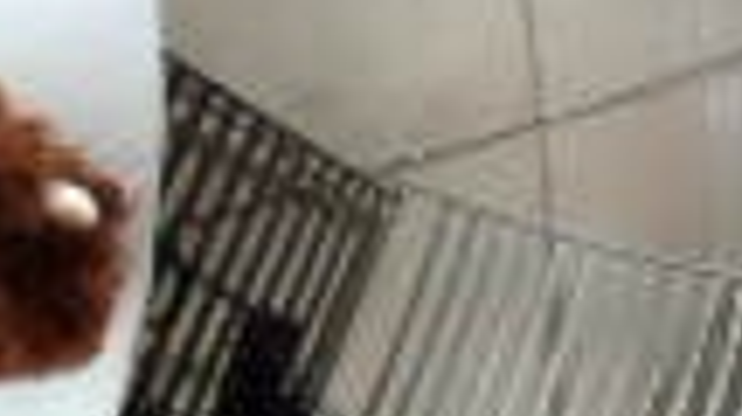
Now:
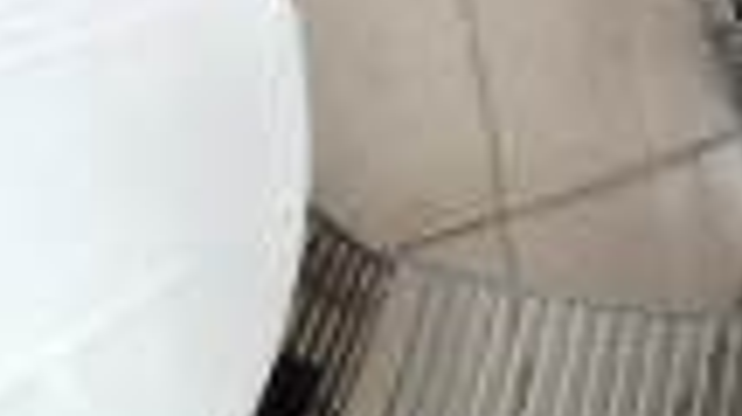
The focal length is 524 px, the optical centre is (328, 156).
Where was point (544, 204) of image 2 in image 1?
[584, 110]
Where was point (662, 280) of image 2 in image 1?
[705, 195]
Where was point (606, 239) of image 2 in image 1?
[650, 150]
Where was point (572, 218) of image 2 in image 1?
[614, 126]
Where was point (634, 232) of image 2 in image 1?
[680, 143]
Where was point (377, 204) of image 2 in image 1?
[394, 106]
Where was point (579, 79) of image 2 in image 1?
out of view
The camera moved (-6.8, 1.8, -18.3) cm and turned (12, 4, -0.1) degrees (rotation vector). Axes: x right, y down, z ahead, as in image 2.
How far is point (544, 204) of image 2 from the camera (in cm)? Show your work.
In image 1: (584, 110)
Lens distortion: too large to triangulate
Estimated depth ≈ 195.6 cm
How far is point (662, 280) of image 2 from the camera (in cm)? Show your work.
In image 1: (705, 195)
Lens distortion: too large to triangulate
Estimated depth ≈ 259.2 cm
